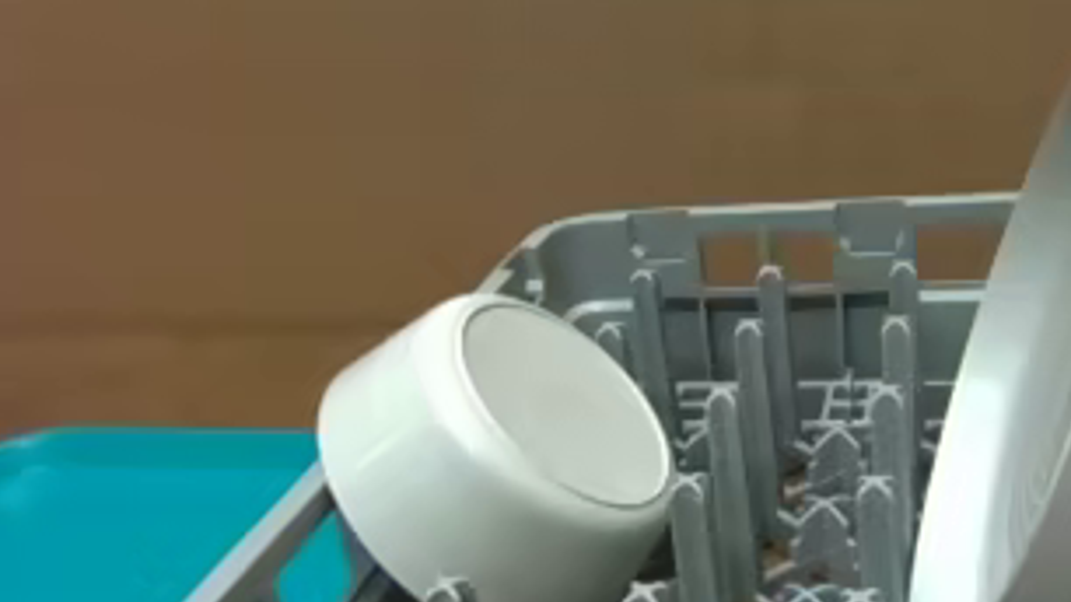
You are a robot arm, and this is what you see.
To grasp the white cup at (495, 446), what opening width is needed? Tell me briefly. Close to 0.106 metres.
Give the depth of the white cup at (495, 446) relative to the camera. Answer in a sentence. I'd estimate 0.315 metres.
